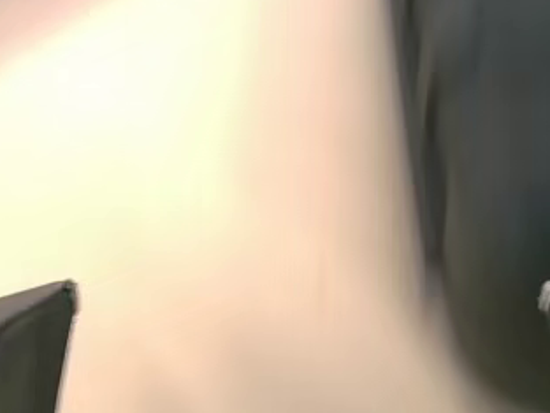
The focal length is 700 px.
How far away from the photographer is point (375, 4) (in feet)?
0.809

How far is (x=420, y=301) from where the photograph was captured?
16.2cm

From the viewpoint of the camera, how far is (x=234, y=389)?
155mm

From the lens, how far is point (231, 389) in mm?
155

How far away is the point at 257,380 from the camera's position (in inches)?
6.13

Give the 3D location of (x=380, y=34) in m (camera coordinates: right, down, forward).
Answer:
(0.034, -0.056, 0.235)

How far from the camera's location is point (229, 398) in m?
0.154

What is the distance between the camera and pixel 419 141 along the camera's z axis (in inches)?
7.30

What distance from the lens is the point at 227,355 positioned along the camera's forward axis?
0.161 m

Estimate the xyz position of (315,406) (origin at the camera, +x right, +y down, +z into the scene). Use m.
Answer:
(0.009, 0.044, 0.149)

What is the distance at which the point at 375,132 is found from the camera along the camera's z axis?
20.4 centimetres
